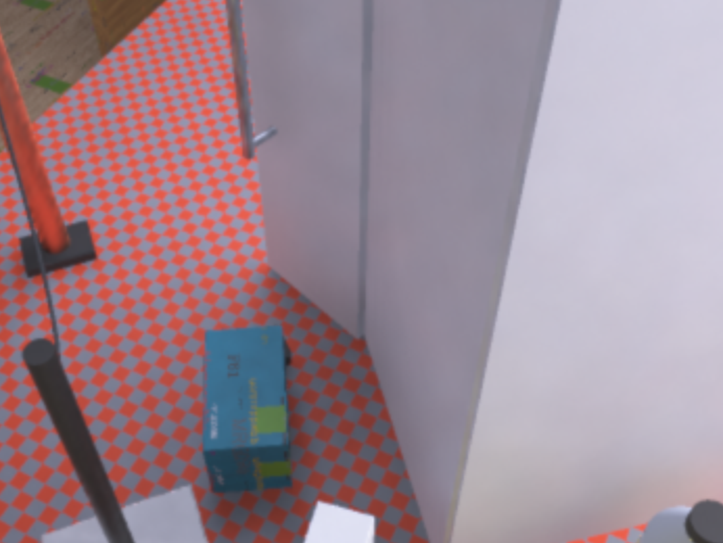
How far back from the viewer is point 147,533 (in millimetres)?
745

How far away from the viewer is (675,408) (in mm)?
622

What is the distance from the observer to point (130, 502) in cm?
77.8

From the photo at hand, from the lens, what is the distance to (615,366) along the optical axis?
1.828 feet

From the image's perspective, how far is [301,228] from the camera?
0.841 metres

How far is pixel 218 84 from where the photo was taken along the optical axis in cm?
113.9

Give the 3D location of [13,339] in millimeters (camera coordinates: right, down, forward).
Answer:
(-342, 67, 883)

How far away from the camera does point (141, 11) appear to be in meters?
2.006

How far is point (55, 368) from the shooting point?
519mm

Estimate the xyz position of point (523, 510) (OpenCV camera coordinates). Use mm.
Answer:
(120, 178, 690)

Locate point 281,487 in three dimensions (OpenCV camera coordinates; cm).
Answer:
(-7.0, 18.5, 78.7)

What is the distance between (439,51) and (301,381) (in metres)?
0.450

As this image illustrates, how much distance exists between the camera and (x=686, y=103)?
39.5cm
